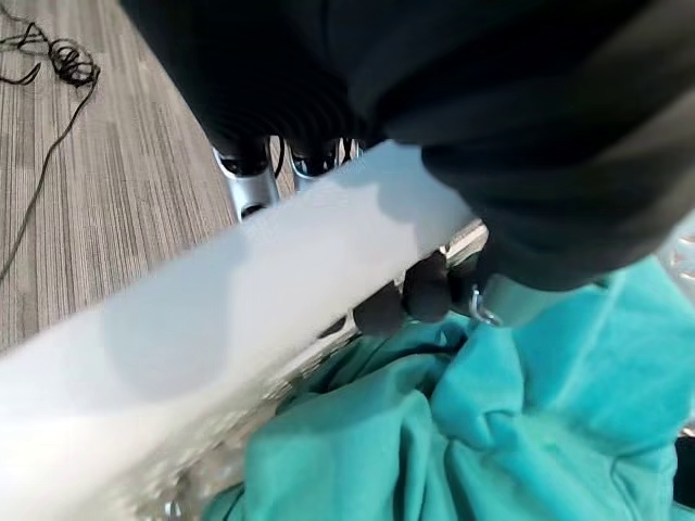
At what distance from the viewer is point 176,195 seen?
0.796 m

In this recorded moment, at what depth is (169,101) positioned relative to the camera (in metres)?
0.915

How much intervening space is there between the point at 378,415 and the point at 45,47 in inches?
48.30

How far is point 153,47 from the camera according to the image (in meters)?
0.063

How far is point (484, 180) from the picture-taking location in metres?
0.059

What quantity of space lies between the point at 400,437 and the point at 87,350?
0.107 metres

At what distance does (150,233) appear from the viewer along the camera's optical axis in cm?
73.0

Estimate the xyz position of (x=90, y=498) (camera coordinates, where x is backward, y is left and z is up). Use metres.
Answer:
(-0.065, 0.051, -0.043)

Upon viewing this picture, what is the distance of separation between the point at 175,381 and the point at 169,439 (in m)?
0.014

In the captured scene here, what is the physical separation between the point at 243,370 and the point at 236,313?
0.012m

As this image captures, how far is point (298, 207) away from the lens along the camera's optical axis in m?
0.069

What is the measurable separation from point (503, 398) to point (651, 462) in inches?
3.38

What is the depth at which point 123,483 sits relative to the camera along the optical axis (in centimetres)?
7.3

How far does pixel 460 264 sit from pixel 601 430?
111 millimetres

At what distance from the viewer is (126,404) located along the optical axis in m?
0.062

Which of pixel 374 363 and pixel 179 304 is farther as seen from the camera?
pixel 374 363

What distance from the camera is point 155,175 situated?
79.9 cm

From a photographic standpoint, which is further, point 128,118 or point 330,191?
point 128,118

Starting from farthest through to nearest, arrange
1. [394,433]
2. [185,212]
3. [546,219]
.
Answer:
[185,212] > [394,433] > [546,219]

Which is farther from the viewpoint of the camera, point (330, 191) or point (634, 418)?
point (634, 418)

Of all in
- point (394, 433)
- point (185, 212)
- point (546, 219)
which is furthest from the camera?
point (185, 212)

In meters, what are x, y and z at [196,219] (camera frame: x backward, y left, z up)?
(-0.787, 0.370, 0.140)

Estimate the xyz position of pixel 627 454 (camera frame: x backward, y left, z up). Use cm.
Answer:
(-15.4, -12.4, -7.9)
